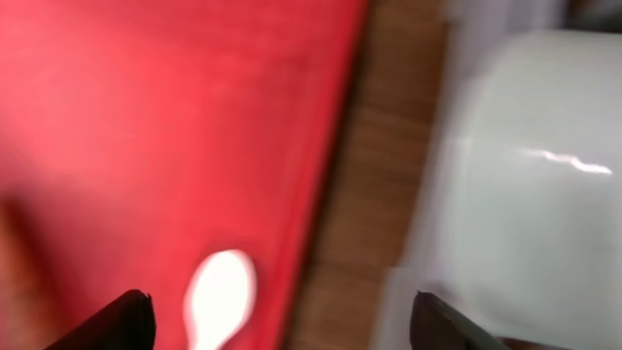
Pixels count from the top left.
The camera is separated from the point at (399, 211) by 10.2 in.
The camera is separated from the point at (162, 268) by 9.9 in.
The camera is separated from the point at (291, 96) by 10.3 in.
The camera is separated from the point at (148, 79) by 10.3 in.
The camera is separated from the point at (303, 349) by 9.9 in.
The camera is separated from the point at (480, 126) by 5.2 in.
